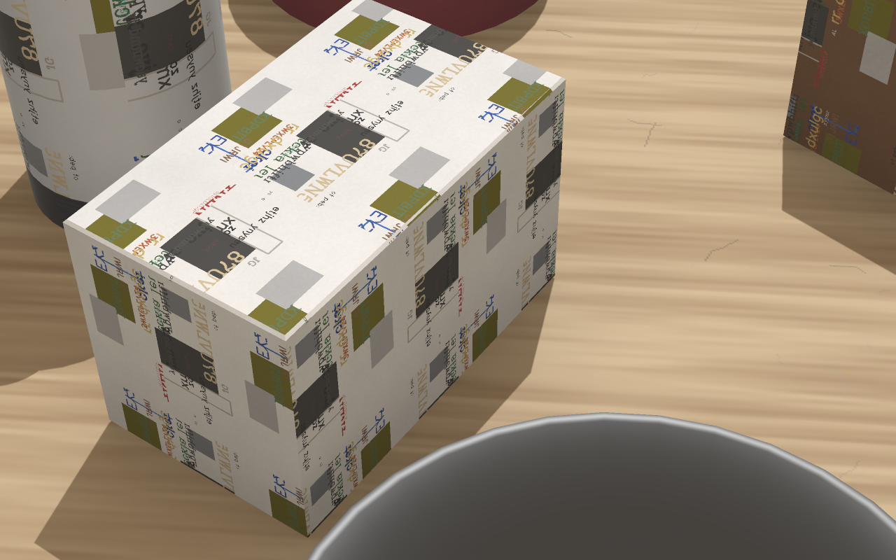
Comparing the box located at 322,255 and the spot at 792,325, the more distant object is the spot at 792,325.
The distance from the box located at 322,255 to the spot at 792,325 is 15.5 cm.
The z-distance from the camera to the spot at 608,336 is 45.3 cm.
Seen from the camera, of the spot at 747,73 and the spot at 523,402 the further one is the spot at 747,73.
